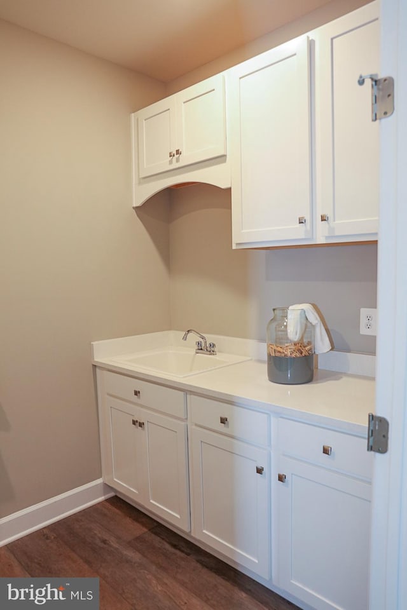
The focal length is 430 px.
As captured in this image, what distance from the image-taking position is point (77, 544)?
2133 mm

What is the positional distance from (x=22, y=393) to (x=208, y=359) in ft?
3.36

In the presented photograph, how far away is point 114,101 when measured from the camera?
255 cm

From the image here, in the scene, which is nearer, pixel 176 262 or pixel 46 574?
pixel 46 574

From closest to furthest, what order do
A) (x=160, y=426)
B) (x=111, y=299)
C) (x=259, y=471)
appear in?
(x=259, y=471), (x=160, y=426), (x=111, y=299)

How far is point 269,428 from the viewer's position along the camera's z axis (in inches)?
65.9

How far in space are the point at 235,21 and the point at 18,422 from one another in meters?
2.29

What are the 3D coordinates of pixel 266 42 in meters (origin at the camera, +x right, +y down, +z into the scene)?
(0.33, -1.36, 2.25)

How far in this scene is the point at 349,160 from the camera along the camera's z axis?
1.67 m

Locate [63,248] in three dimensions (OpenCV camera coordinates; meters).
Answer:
(-0.77, -0.31, 2.36)

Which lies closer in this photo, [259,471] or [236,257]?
[259,471]

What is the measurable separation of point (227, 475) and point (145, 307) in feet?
4.18

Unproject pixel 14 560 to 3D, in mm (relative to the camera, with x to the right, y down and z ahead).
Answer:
(-882, 1194, 2018)

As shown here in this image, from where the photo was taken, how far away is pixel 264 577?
1.74 m

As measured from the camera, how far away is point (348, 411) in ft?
4.99

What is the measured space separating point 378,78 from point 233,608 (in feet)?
6.17

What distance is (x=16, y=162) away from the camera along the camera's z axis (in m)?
2.17

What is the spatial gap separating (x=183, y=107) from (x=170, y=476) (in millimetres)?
1896

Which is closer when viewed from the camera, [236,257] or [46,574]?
[46,574]

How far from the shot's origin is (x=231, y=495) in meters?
1.82

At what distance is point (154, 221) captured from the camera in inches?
111

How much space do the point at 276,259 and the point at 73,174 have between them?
1.21 m

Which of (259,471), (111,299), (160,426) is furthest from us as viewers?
(111,299)
